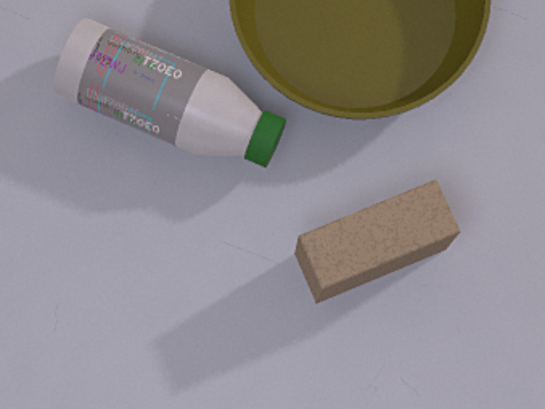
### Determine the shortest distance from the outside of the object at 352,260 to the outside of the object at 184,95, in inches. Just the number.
1.9

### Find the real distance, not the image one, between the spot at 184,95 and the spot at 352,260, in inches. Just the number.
5.1

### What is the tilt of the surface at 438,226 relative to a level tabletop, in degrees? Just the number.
0

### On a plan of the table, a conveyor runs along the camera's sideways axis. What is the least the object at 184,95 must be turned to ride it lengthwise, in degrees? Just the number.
23

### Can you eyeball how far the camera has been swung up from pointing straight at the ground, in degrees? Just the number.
13

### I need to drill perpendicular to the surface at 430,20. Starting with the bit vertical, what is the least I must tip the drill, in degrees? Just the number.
0

